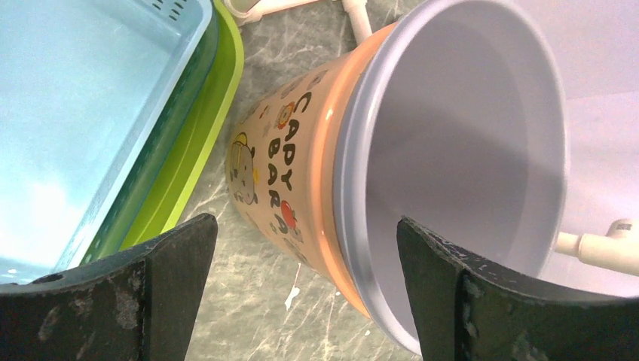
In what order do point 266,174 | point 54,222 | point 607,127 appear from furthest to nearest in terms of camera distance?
point 607,127 → point 54,222 → point 266,174

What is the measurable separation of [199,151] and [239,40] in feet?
0.377

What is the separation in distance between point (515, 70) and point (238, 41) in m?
0.247

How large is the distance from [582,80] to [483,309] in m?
0.941

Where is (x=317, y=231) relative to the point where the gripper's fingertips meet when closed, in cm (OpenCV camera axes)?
(0.5, 1.1, 4.1)

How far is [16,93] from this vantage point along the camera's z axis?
0.849 ft

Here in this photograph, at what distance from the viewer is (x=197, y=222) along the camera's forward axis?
127 mm

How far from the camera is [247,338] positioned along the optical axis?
432 millimetres

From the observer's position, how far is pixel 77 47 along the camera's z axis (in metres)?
0.273

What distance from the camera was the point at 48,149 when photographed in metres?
0.273

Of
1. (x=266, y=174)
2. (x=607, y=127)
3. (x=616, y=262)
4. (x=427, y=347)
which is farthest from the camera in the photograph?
(x=607, y=127)

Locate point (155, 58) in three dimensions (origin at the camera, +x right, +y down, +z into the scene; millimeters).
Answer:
(-153, -117, 302)

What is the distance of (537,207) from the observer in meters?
0.296

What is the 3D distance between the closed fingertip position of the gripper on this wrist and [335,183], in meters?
0.029

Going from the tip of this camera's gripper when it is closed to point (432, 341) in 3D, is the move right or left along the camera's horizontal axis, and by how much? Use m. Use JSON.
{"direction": "right", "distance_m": 0.042}

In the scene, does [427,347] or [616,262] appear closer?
[427,347]

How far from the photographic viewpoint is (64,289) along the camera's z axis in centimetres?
6.4

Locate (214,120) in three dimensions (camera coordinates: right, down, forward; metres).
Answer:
(-0.098, -0.058, 0.306)

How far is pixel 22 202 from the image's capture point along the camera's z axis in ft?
0.884

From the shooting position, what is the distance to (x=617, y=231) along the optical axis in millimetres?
342

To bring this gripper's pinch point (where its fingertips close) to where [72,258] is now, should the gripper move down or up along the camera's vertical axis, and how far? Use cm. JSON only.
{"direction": "down", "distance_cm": 3.7}

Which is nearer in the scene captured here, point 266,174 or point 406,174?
point 266,174

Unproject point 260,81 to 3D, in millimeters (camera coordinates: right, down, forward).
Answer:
(-74, -128, 412)

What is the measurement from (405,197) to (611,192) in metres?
0.652

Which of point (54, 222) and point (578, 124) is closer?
point (54, 222)

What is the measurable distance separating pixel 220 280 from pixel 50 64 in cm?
27.8

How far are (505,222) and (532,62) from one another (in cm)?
14.4
